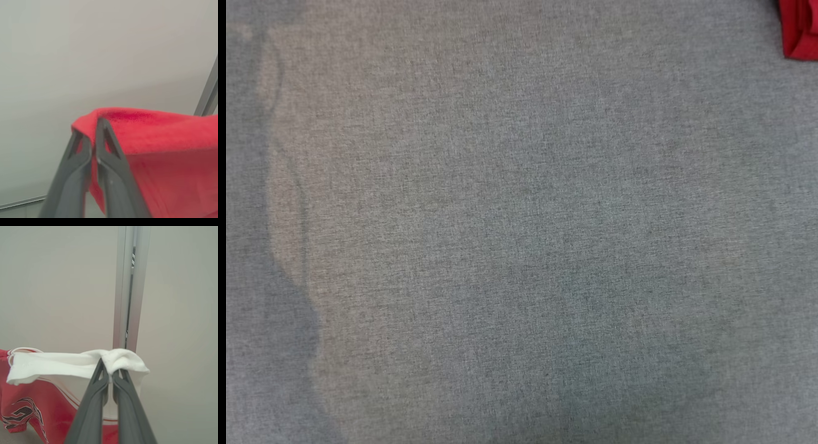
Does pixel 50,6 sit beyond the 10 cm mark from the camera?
yes
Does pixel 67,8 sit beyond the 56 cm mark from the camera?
no
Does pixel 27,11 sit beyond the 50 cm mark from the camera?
no
